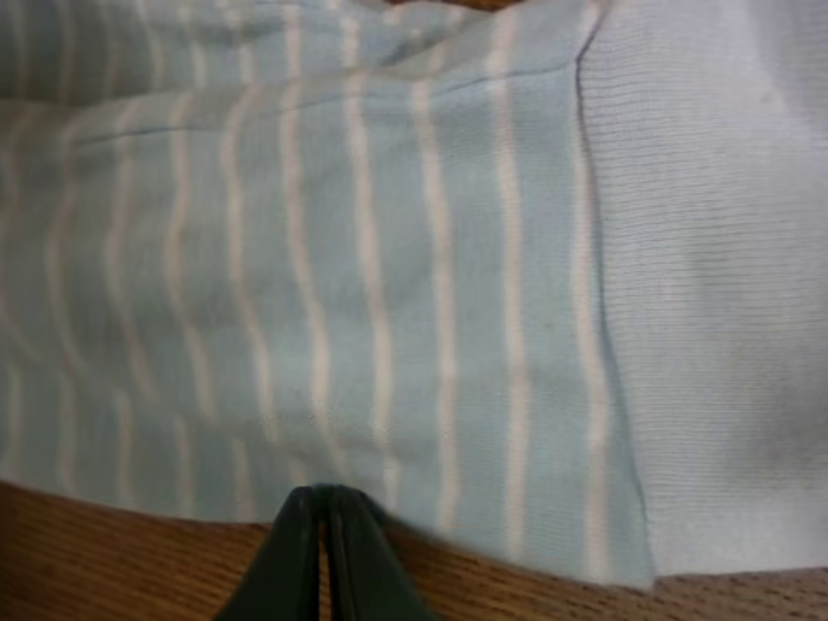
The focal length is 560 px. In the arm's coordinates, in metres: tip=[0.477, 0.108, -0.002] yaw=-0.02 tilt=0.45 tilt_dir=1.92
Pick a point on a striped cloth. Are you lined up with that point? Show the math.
Striped cloth: pixel (195, 275)
Spot straight below the gripper: (336, 507)
Gap right in the picture ≈ -0.025 m
Gap up in the picture ≈ 0.042 m
Picture right, in the arm's axes = (cos(yaw), sin(yaw)) = (cos(-0.02), sin(-0.02)) = (1.000, -0.020)
Picture up, in the arm's axes = (-sin(yaw), cos(yaw)) = (0.020, 1.000)
Move = gap right * picture right + gap up * picture up = -0.025 * (1.000, -0.020) + 0.042 * (0.020, 1.000) = (-0.024, 0.043) m
New position = tip + move = (0.477, 0.108) + (-0.024, 0.043) = (0.453, 0.151) m
Distance to move = sqrt((-0.024)^2 + 0.043^2) = 0.049 m
Lined up (within 0.02 m)? 0.049 >= 0.02, so no
